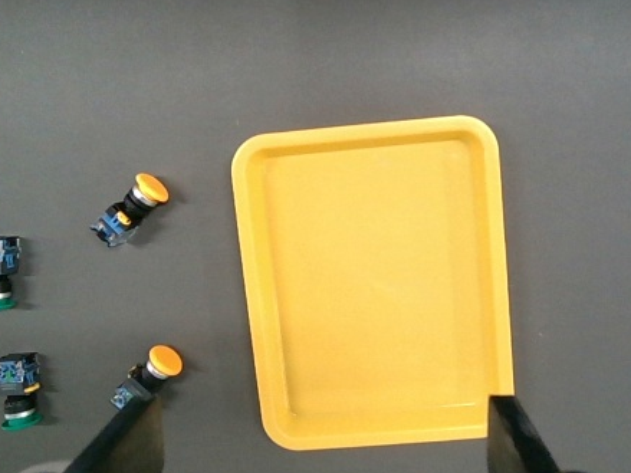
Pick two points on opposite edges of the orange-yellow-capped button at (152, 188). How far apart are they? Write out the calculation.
Physical size ≈ 4.1 cm
Opposite edges: (137, 173), (166, 202)
Size in pixels = √((166 - 137)² + (202 - 173)²) = 41 px
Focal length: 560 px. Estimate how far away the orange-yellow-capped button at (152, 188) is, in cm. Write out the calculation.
Depth = focal length × physical size / size in pixels = 560 × 4.1 / 41 = 56.0 cm
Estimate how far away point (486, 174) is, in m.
0.55
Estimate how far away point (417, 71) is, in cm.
57.0
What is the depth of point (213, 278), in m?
0.61
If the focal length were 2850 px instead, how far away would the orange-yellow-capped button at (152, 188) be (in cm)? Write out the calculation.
Depth = focal length × physical size / size in pixels = 2850 × 4.1 / 41 = 285.0 cm
